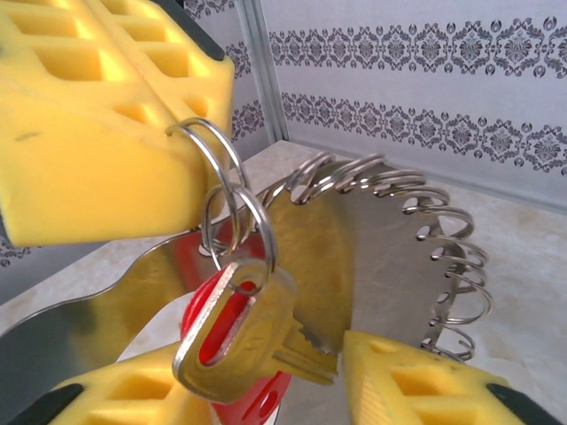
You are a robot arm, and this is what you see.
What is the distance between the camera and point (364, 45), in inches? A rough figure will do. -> 24 inches
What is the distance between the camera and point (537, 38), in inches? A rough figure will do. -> 17 inches
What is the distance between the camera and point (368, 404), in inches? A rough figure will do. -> 3 inches
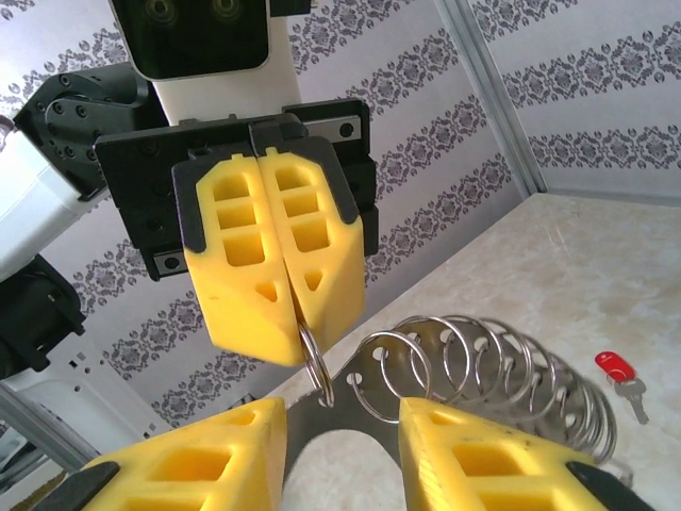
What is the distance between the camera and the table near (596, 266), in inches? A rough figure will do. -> 23 inches
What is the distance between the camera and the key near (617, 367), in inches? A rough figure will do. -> 17 inches
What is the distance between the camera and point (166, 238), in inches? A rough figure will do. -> 6 inches
